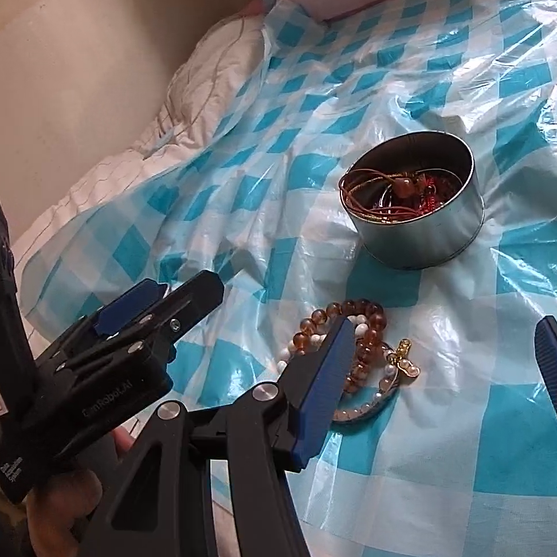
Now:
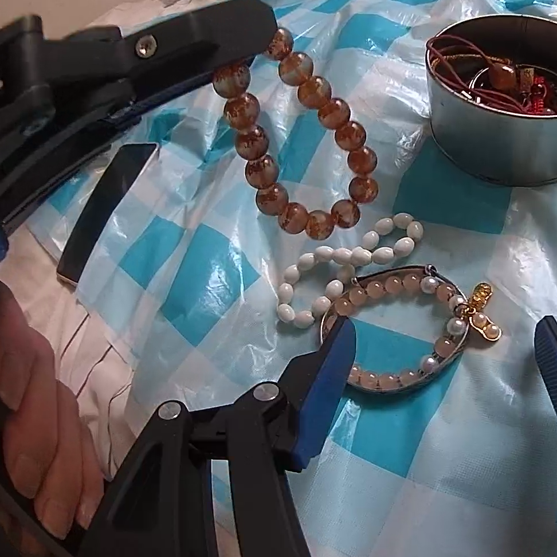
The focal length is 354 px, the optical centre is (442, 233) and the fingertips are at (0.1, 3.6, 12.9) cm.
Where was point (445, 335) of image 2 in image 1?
[384, 377]
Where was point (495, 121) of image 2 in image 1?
[395, 230]
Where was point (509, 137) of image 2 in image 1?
[408, 237]
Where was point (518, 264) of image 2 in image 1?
[428, 322]
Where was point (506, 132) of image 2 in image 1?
[405, 234]
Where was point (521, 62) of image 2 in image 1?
[417, 169]
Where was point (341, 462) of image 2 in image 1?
[331, 474]
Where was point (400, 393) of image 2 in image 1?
[361, 419]
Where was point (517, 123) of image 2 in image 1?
[410, 226]
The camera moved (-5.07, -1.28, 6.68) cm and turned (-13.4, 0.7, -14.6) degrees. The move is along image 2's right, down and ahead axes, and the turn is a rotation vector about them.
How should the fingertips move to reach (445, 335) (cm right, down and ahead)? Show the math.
Match in image 1: (384, 377)
Lens distortion: too large to triangulate
Depth by eye ≈ 13.6 cm
Right of the camera = (x − centre x) × depth ÷ focal length = (445 − 442) × 13.6 ÷ 354 = 0.1 cm
Down from the camera = (y − centre y) × depth ÷ focal length = (335 − 233) × 13.6 ÷ 354 = 3.9 cm
Offset = (right, down, depth) − fingertips = (0.1, 3.9, 13.6) − (0.1, 3.6, 12.9) = (0.0, 0.3, 0.7) cm
Would the fingertips close on that exact spot? maybe
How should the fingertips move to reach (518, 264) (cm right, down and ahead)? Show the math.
Match in image 1: (428, 322)
Lens distortion: small
Without the rotation = (428, 322) rotated by (13.4, -0.7, 14.6) degrees = (413, 232)
Shift in x = 413 − 518 = -105 px
Pixels from centre = 413 − 442 = -29 px
Depth = (focal length × move right − pixels from centre × move ahead) ÷ shift = (354 × (-5.07) − (-29) × 6.68) ÷ (-105) = (-1794.78 − (-193.72)) ÷ (-105) = -1601.06 ÷ (-105) = 15.2 cm
Right of the camera = (x − centre x) × depth ÷ focal length = (518 − 442) × 15.2 ÷ 354 = 3.3 cm
Down from the camera = (y − centre y) × depth ÷ focal length = (264 − 233) × 15.2 ÷ 354 = 1.3 cm
Offset = (right, down, depth) − fingertips = (3.3, 1.3, 15.2) − (0.1, 3.6, 12.9) = (3.2, -2.3, 2.3) cm
Would the fingertips close on that exact spot? no
